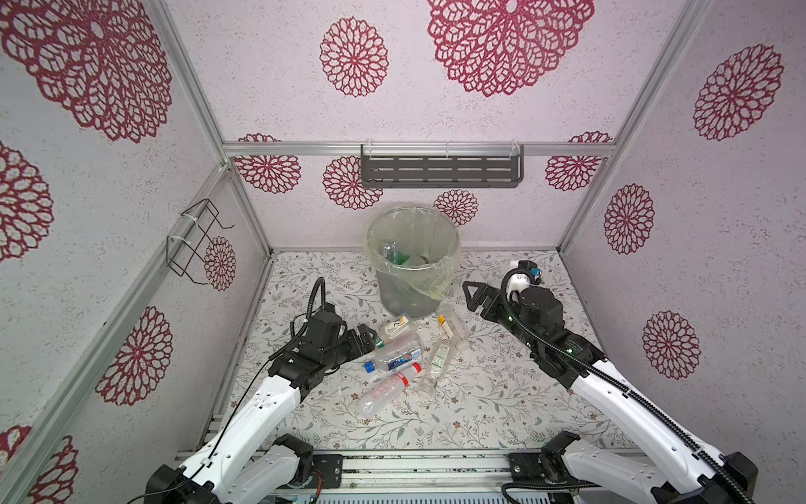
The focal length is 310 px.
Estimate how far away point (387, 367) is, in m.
0.883
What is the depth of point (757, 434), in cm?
60.1
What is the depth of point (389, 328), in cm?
94.5
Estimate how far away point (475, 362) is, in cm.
93.5
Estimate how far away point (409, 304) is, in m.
1.025
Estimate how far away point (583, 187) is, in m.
1.081
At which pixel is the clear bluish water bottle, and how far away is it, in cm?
(390, 248), 93.7 cm
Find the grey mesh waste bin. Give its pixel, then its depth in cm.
(413, 250), 105.6 cm
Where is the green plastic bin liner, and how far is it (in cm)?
(420, 248), 105.4 cm
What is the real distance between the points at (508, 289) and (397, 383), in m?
0.537
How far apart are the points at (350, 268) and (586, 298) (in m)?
0.878
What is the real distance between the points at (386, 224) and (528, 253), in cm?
61.9
